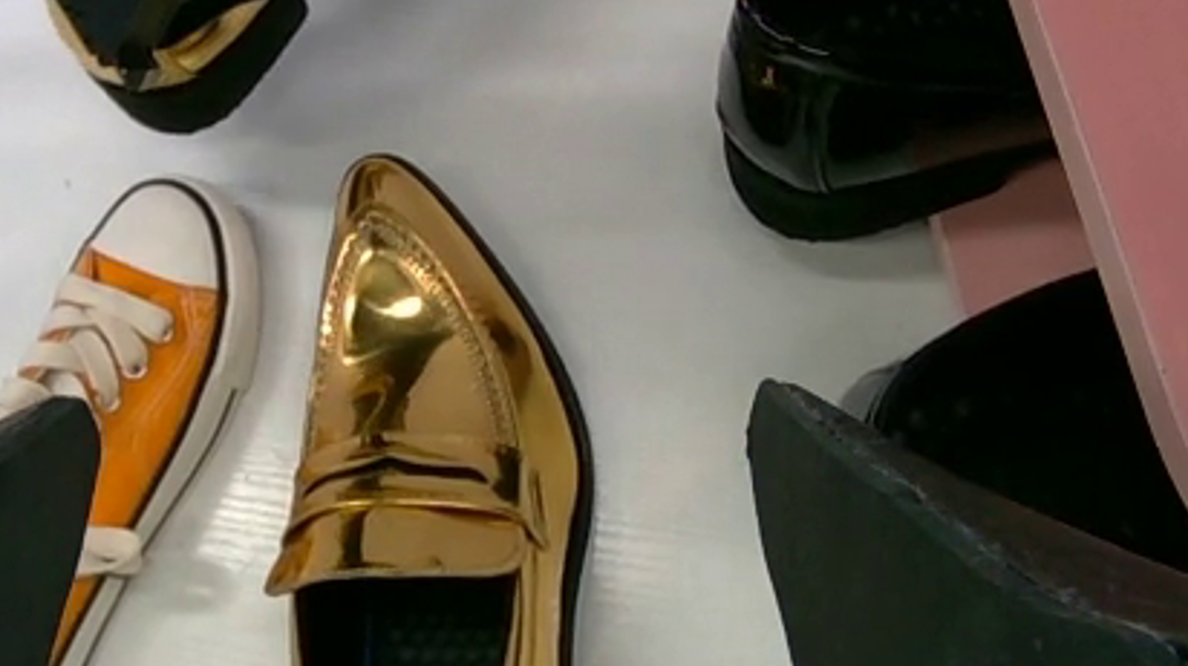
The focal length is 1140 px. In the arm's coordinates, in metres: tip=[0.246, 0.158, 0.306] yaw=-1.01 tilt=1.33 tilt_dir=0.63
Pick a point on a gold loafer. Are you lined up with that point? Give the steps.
Gold loafer: pixel (442, 505)
Going straight down, the gripper lands at: (674, 662)
Error right in the picture ≈ -0.060 m
Error up in the picture ≈ 0.041 m
Picture right, in the arm's axes = (cos(yaw), sin(yaw)) = (cos(-1.01), sin(-1.01)) = (0.532, -0.847)
Picture up, in the arm's axes = (-sin(yaw), cos(yaw)) = (0.847, 0.532)
Move = error right × picture right + error up × picture up = -0.060 × (0.532, -0.847) + 0.041 × (0.847, 0.532) = (0.003, 0.073) m
Target = tip + move = (0.246, 0.158) + (0.003, 0.073) = (0.249, 0.231) m
Distance to move = √(0.003² + 0.073²) = 0.073 m
Lined up (within 0.02 m)? 0.073 ≥ 0.02, so no
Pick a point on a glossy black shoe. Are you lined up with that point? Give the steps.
Glossy black shoe: pixel (878, 105)
Going straight down, the gripper lands at: (674, 662)
Error right in the picture ≈ 0.087 m
Error up in the picture ≈ 0.144 m
Picture right, in the arm's axes = (cos(yaw), sin(yaw)) = (cos(-1.01), sin(-1.01)) = (0.532, -0.847)
Picture up, in the arm's axes = (-sin(yaw), cos(yaw)) = (0.847, 0.532)
Move = error right × picture right + error up × picture up = 0.087 × (0.532, -0.847) + 0.144 × (0.847, 0.532) = (0.168, 0.003) m
Target = tip + move = (0.246, 0.158) + (0.168, 0.003) = (0.414, 0.161) m
Distance to move = √(0.168² + 0.003²) = 0.168 m
Lined up (within 0.02 m)? 0.168 ≥ 0.02, so no
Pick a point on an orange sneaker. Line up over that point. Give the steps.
Orange sneaker: pixel (154, 321)
Going straight down, the gripper lands at: (674, 662)
Error right in the picture ≈ -0.184 m
Error up in the picture ≈ 0.130 m
Picture right, in the arm's axes = (cos(yaw), sin(yaw)) = (cos(-1.01), sin(-1.01)) = (0.532, -0.847)
Picture up, in the arm's axes = (-sin(yaw), cos(yaw)) = (0.847, 0.532)
Move = error right × picture right + error up × picture up = -0.184 × (0.532, -0.847) + 0.130 × (0.847, 0.532) = (0.012, 0.225) m
Target = tip + move = (0.246, 0.158) + (0.012, 0.225) = (0.258, 0.383) m
Distance to move = √(0.012² + 0.225²) = 0.225 m
Already lined up (within 0.02 m)? 0.225 ≥ 0.02, so no
